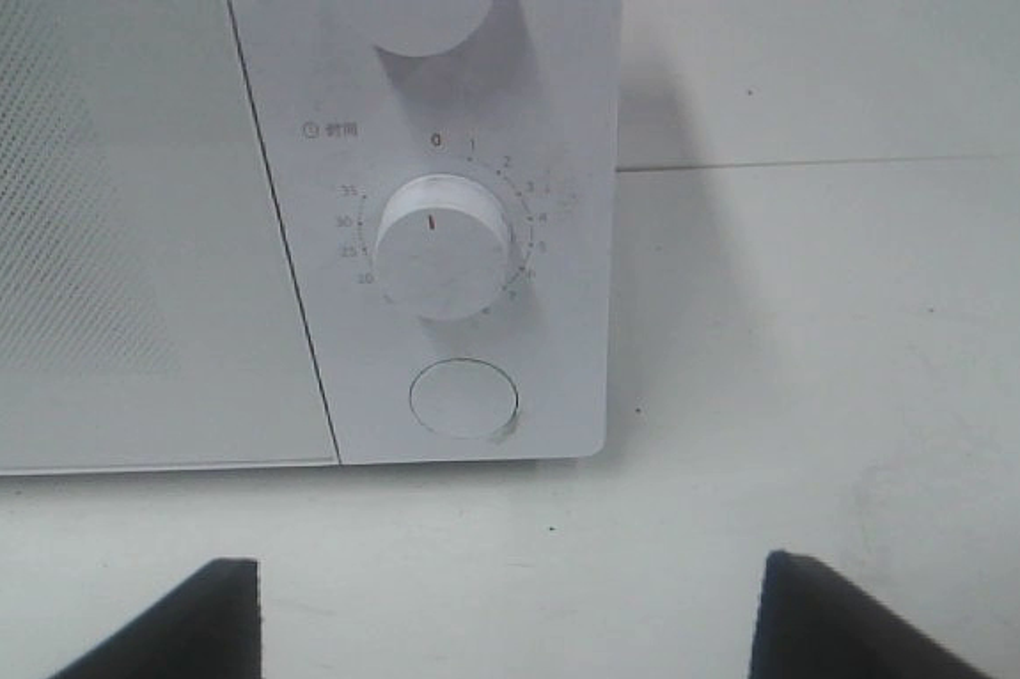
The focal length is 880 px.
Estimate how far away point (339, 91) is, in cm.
22.4
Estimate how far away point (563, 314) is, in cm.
26.7
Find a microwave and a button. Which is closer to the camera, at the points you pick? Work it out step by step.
Microwave: pixel (252, 231), depth: about 25.1 cm
Button: pixel (465, 399), depth: about 28.9 cm
Depths: 25.1 < 28.9
Answer: microwave
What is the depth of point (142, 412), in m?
0.296
